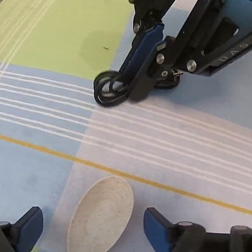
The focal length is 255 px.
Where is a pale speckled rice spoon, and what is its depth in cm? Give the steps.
Location: (98, 223)
Edge pixels: (71, 218), (116, 242)
Apparent size = sqrt((116 - 71)^2 + (242 - 218)^2) = 51 px
Physical size: about 3.2 cm
Depth = focal length * physical size / apparent size = 255 * 3.2 / 51 = 16.0 cm
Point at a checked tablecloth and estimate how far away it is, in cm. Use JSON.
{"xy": [17, 46], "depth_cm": 23.6}
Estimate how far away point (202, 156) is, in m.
0.188
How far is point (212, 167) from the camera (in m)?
0.184
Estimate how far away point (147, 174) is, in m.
0.182
